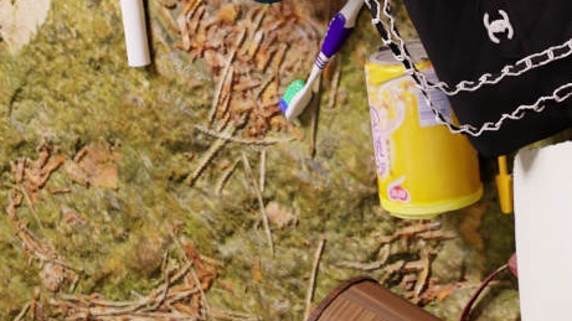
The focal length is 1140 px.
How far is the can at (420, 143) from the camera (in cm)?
72.9
